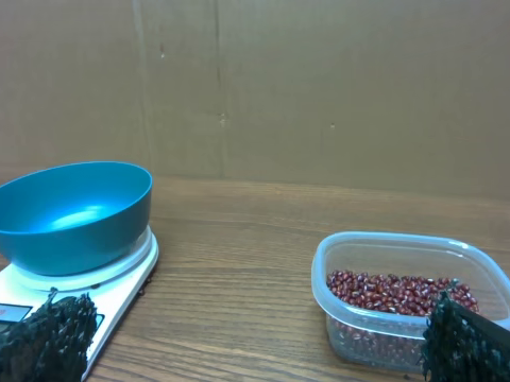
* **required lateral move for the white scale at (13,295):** Left.
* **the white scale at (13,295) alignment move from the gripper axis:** Left 25 cm; down 16 cm.
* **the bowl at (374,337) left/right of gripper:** Right.
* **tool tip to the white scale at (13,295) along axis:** 19 cm.
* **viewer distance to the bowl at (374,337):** 26 cm.
